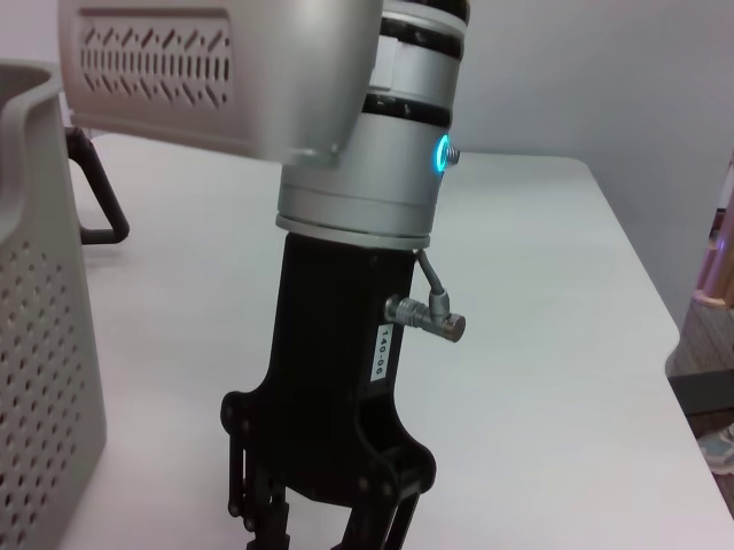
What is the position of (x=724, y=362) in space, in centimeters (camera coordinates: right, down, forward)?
(87.2, 19.9, 168.9)

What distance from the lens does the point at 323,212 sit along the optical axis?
0.208 meters

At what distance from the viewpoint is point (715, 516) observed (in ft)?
1.110

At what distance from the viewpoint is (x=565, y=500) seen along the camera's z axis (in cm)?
34.4

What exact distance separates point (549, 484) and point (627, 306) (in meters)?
0.205

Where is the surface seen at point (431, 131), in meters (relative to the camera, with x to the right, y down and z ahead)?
(0.021, -0.044, 0.205)

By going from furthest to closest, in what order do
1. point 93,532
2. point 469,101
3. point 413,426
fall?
point 469,101, point 413,426, point 93,532

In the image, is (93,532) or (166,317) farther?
(166,317)

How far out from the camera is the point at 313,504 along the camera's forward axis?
33.7 cm

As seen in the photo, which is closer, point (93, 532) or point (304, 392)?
point (304, 392)

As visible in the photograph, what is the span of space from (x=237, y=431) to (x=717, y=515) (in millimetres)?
242

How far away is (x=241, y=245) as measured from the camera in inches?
22.89

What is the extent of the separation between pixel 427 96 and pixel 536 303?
0.338 m

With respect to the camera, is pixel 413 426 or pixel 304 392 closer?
pixel 304 392

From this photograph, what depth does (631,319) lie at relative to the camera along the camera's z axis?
497mm

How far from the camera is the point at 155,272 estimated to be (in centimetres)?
53.7

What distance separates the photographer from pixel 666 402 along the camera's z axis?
414 mm

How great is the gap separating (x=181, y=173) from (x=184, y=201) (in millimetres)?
78

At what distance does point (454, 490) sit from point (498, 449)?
4.1 cm

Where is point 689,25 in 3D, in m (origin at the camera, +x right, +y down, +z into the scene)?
(0.350, -0.270, 0.749)

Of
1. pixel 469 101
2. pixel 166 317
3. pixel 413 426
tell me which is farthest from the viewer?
pixel 469 101

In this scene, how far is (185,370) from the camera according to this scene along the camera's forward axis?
0.427m

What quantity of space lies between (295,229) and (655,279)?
78.3 cm
